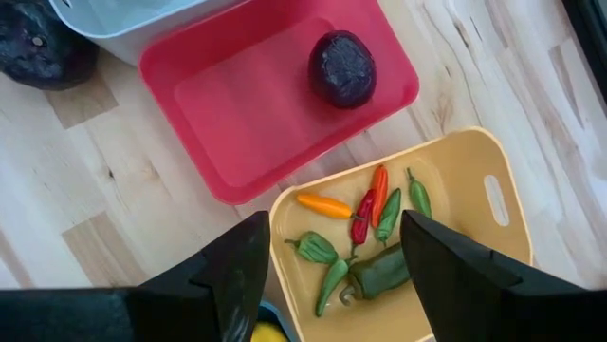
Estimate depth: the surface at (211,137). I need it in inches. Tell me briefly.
Seen from the camera, the surface at (211,137) lies at a depth of 10.9 inches.

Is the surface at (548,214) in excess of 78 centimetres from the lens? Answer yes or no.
No.

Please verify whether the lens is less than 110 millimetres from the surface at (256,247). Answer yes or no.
Yes.

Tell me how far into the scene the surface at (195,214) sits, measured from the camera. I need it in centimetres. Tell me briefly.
The distance between the lens and the surface at (195,214) is 27.5 centimetres.

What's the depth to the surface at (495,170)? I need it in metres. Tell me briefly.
The distance from the camera to the surface at (495,170) is 0.259 metres.

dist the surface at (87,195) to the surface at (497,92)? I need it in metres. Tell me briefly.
The distance separating the surface at (87,195) and the surface at (497,92) is roughly 0.421 metres.

